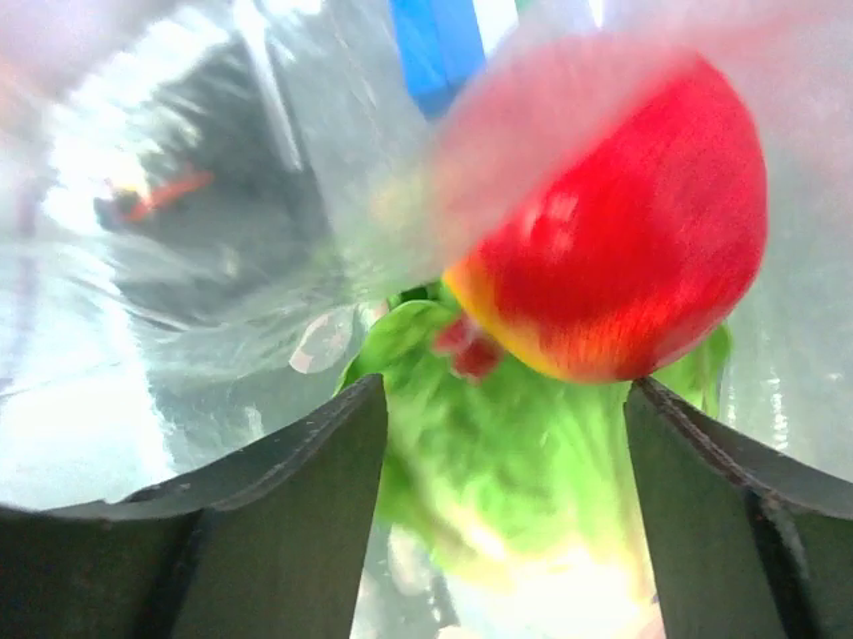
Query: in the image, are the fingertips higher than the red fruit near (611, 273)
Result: No.
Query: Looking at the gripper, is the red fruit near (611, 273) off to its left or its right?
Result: Right, I think.
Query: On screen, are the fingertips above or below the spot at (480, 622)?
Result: The fingertips appear above the spot at (480, 622) in the photo.
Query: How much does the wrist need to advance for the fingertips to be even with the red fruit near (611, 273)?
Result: Still 0.8 cm.
